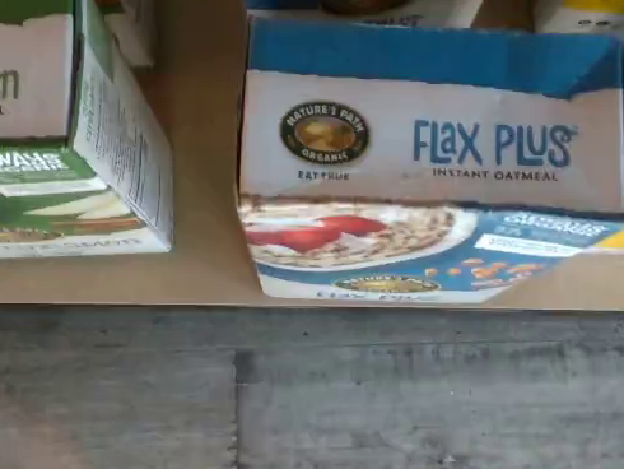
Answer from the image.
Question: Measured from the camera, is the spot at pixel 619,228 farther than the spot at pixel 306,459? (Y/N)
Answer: N

